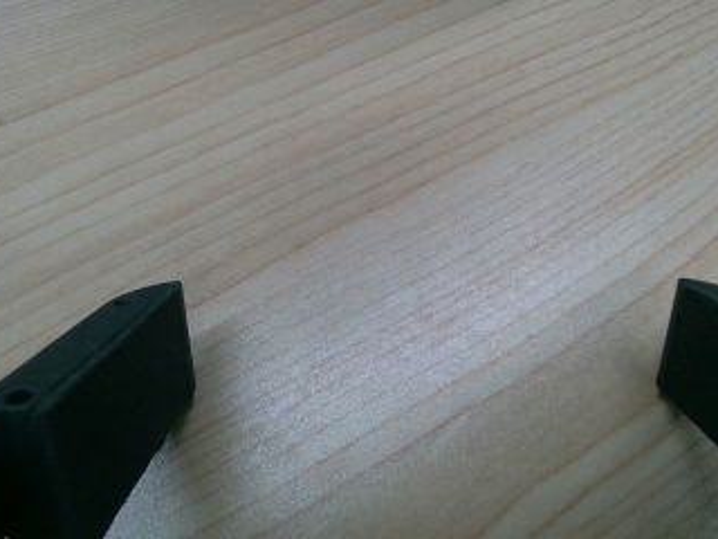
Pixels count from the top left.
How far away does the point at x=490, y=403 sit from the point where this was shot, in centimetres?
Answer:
11.3 cm
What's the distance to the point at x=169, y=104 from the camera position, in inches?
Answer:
6.0 in
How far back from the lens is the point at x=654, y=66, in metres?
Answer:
0.159 m
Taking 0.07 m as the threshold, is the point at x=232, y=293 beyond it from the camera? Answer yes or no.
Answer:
yes
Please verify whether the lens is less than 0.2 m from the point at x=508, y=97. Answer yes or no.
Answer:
yes
